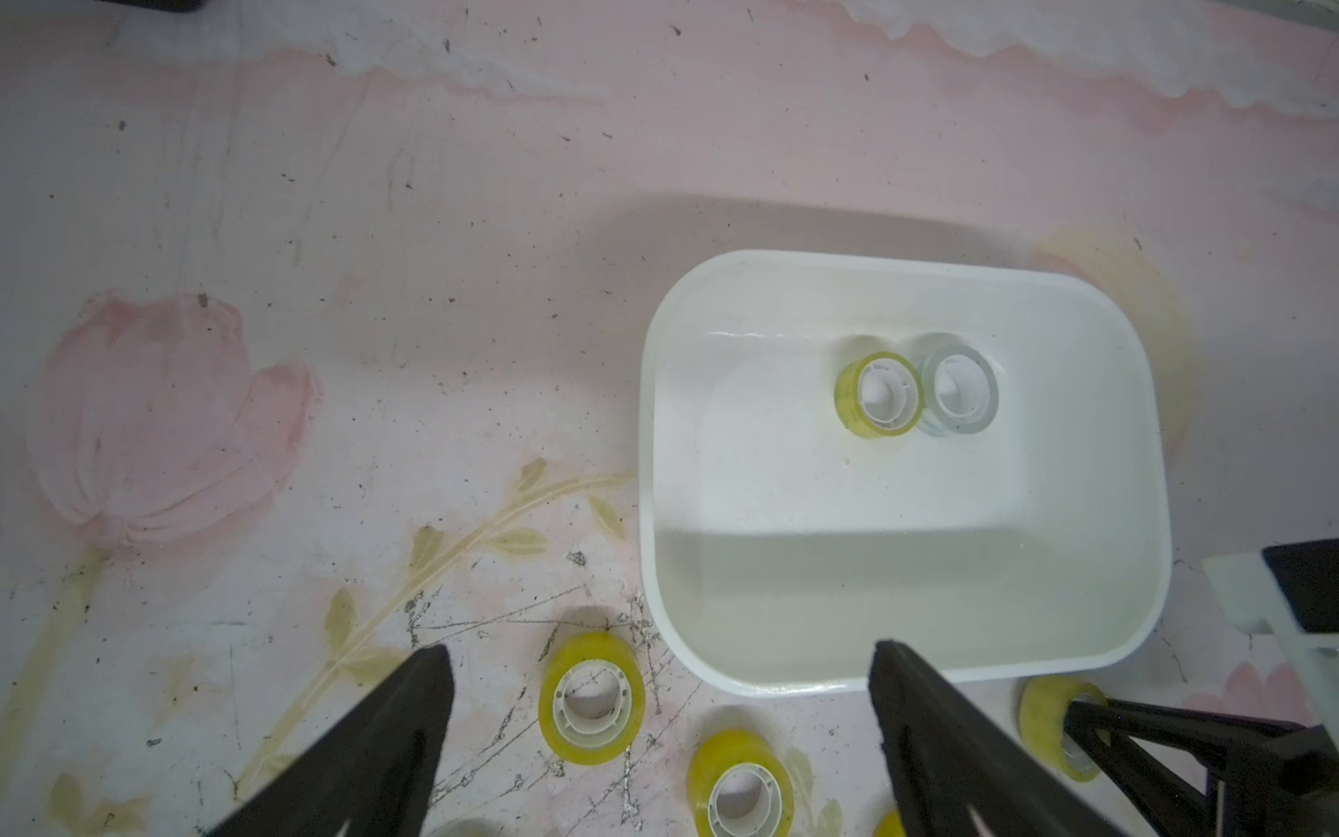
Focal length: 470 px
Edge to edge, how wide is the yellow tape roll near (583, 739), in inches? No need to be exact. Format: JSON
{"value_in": 2}
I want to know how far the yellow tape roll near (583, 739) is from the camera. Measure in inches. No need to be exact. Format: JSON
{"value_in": 8}
